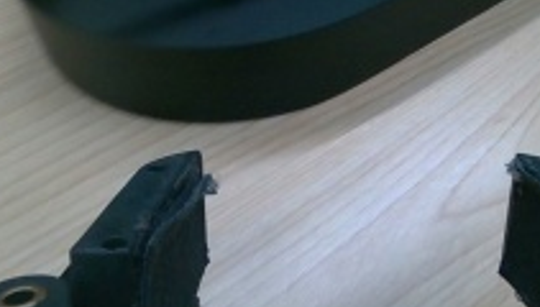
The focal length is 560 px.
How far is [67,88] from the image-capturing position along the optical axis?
19.5 centimetres

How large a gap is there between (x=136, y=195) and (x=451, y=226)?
9.4 cm

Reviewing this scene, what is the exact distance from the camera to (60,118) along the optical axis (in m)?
0.19

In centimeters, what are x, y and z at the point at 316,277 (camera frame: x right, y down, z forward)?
(1.2, 3.2, 14.1)

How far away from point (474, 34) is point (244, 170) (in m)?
0.10

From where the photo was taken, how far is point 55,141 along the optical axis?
0.18m

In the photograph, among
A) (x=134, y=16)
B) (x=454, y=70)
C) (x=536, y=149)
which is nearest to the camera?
(x=536, y=149)

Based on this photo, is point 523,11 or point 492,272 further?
point 523,11

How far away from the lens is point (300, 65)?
16.6 cm

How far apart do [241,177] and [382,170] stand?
0.04 m

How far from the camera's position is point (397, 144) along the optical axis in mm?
168

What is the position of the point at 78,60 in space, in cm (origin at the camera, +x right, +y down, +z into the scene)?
(-5.9, -2.9, 17.5)

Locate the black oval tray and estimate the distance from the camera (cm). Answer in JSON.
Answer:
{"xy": [272, 70], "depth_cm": 16.5}

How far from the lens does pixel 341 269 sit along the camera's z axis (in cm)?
14.2

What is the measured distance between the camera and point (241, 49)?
0.515 ft

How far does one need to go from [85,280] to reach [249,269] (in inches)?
3.04

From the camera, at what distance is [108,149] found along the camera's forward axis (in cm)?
17.6

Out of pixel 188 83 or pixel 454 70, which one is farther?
pixel 454 70
